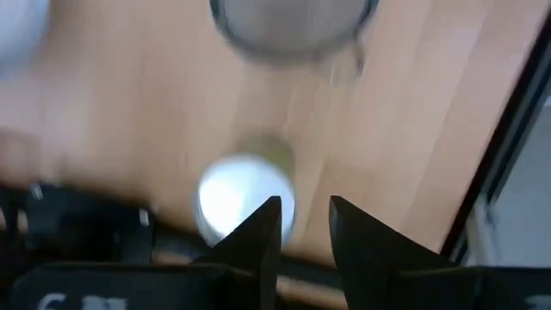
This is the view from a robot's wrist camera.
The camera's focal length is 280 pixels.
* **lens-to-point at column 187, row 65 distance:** 0.254 m.
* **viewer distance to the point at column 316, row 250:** 0.298 m.
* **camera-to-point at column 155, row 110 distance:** 0.265 m.
